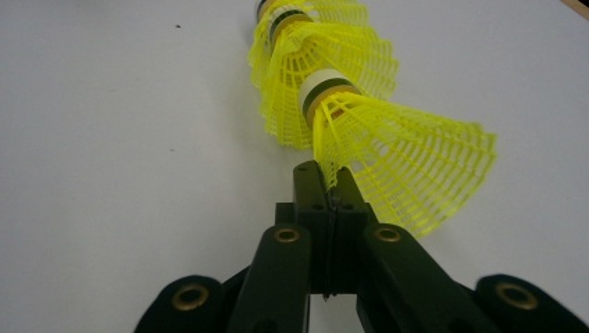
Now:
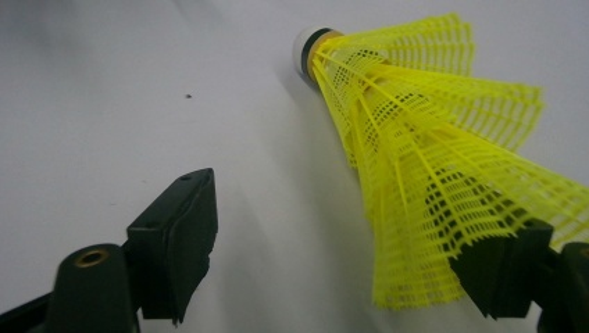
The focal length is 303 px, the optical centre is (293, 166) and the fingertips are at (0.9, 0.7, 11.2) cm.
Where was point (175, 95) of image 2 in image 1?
[168, 23]
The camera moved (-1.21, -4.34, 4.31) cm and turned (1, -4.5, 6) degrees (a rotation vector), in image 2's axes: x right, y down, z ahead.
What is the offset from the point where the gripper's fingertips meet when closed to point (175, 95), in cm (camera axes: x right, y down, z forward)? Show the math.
Match in image 1: (168, 23)
Lens distortion: small
With the camera's turn undone = (168, 23) rotated by (-1, 4.5, -6) degrees = (183, 46)
Parallax in y = 46 - 95 = -49 px
Pixels from centre = 46 - 166 = -120 px
Depth = (focal length * move down - pixels from centre * move ahead) / parallax = (303 * (-4.34) - (-120) * 4.31) / (-49) = (-1315.02 - (-517.2)) / (-49) = -797.82 / (-49) = 16.3 cm
Right of the camera = (x - centre x) * depth / focal length = (175 - 293) * 16.3 / 303 = -6.3 cm
Down from the camera = (y - centre y) * depth / focal length = (95 - 166) * 16.3 / 303 = -3.8 cm
Offset = (right, down, depth) - fingertips = (-6.3, -3.8, 16.3) - (0.9, 0.7, 11.2) = (-7.2, -4.5, 5.1) cm
Would the fingertips close on that exact spot? no
